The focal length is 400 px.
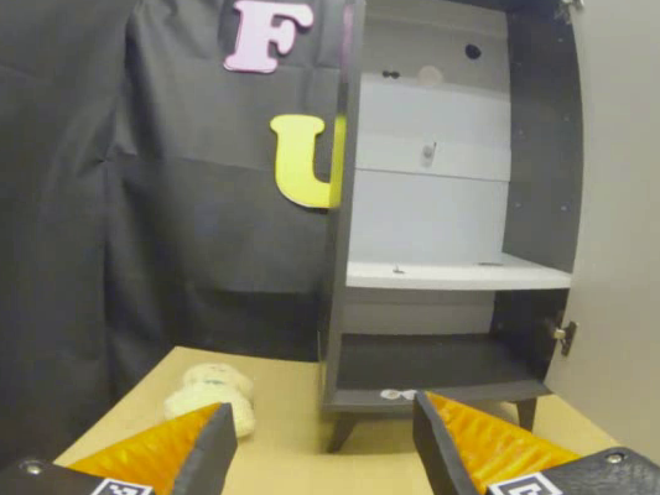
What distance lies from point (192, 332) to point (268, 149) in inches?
26.64

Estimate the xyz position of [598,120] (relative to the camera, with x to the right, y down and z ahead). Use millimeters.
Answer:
(419, -202, 480)

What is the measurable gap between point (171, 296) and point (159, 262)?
4.66 inches

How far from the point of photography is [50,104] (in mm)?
788

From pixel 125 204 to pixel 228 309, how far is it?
47.0cm

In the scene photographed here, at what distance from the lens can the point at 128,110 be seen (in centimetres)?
106.6

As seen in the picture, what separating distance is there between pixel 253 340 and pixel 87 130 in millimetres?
854

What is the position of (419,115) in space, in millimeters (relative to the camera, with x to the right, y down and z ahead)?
(197, -318, 799)

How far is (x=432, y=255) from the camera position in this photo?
858 mm

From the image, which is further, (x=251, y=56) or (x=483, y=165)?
(x=251, y=56)

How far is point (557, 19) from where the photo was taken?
542 millimetres

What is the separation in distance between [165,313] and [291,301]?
38.5cm

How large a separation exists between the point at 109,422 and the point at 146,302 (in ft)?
1.896

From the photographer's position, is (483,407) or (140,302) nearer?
(483,407)

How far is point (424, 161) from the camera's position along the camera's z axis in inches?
32.18

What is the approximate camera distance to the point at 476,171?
0.828 metres

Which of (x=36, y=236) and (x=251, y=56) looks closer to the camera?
(x=36, y=236)

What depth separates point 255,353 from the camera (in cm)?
113.0

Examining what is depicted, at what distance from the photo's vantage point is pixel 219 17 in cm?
119.0

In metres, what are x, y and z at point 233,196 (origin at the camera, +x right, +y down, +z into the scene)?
(-0.278, -0.164, 1.110)

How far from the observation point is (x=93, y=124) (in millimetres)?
969
